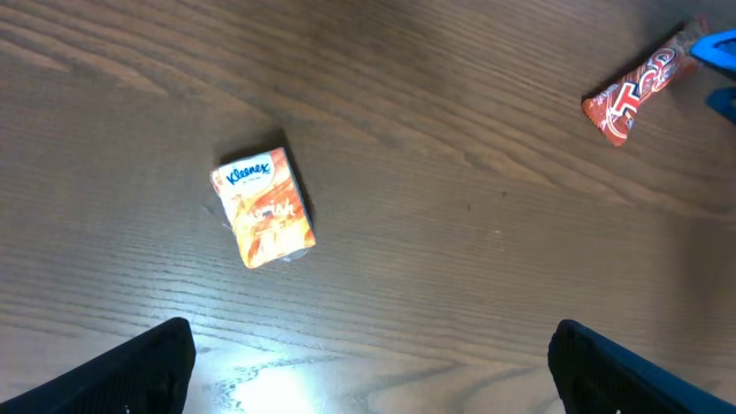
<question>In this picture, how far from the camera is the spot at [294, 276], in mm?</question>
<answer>Looks like 300mm.</answer>
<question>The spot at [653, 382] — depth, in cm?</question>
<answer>The camera is 6.3cm from the spot at [653, 382].</answer>
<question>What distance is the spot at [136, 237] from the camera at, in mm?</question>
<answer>Its depth is about 268mm.</answer>
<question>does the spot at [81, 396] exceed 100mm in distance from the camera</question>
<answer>no</answer>
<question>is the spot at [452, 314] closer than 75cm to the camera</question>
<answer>yes</answer>
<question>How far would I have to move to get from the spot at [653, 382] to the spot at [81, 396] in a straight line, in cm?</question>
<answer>9.6cm or so.</answer>
